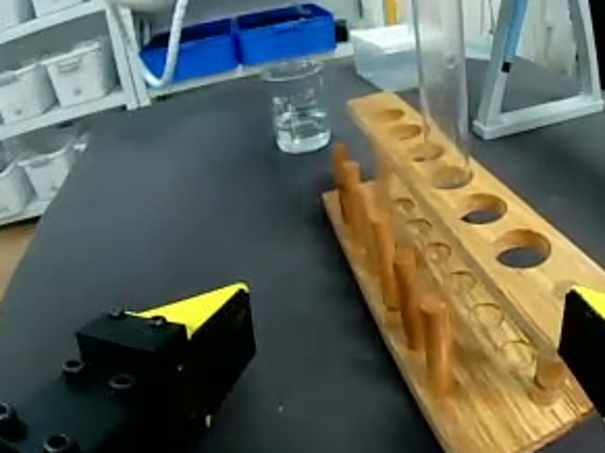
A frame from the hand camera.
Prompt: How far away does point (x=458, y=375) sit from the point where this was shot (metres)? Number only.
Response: 0.188

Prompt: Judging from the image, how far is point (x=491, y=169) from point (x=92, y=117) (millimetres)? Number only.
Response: 2214

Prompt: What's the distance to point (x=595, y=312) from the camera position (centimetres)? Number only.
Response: 8.2

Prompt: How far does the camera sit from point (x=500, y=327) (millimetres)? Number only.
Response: 203

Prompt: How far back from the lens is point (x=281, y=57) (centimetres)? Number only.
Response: 173.3

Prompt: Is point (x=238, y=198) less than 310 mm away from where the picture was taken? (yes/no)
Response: No.

